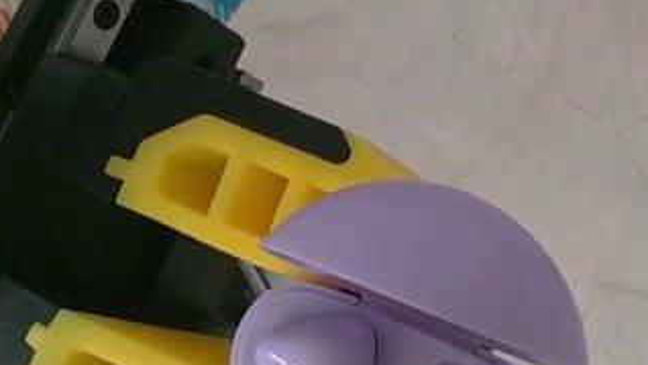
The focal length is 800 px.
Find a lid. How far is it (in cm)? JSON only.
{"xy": [420, 247], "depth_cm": 10.4}
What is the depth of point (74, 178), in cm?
13.0
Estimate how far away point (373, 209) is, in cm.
10.5
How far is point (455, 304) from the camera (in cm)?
10.3
